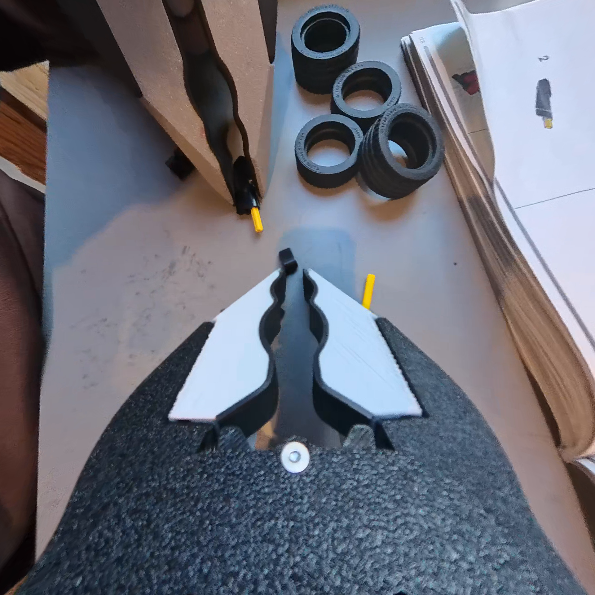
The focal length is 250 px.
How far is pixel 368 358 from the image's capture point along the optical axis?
3.15 inches

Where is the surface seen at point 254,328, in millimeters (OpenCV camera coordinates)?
(-16, 11, 92)

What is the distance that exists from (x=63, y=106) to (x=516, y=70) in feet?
1.039

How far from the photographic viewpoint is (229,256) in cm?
16.2

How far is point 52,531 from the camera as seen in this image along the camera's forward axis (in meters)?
0.144

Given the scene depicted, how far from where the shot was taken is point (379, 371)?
76mm

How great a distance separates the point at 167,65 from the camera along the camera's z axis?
0.374 ft

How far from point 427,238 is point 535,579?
144mm

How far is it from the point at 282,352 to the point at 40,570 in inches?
4.46

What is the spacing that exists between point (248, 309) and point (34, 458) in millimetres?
184

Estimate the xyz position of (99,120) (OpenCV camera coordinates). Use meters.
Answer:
(-0.151, -0.135, 0.190)

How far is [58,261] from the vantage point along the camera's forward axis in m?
0.174

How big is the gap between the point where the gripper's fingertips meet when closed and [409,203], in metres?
0.083

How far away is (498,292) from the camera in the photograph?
5.43 inches

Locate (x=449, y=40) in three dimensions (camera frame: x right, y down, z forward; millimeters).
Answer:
(94, -158, 154)

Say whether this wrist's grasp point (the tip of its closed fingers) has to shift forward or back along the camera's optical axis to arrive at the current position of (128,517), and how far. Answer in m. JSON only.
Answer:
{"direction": "back", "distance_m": 0.109}

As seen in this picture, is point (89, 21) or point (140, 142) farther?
point (140, 142)

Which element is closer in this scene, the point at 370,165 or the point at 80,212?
the point at 370,165

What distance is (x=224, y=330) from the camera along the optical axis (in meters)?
0.091

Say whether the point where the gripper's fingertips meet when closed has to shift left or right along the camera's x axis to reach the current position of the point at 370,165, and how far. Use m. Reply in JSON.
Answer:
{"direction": "right", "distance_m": 0.040}

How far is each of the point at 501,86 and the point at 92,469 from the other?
0.244 meters

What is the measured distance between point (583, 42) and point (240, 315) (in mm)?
257

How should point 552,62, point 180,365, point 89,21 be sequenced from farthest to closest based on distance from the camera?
point 552,62 → point 89,21 → point 180,365

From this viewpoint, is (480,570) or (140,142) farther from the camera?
(140,142)

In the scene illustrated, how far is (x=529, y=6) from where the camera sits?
0.530ft

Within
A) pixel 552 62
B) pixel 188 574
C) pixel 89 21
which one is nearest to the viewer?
pixel 188 574

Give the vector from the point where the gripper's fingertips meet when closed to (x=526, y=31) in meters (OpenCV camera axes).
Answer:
(0.142, -0.151, 0.002)
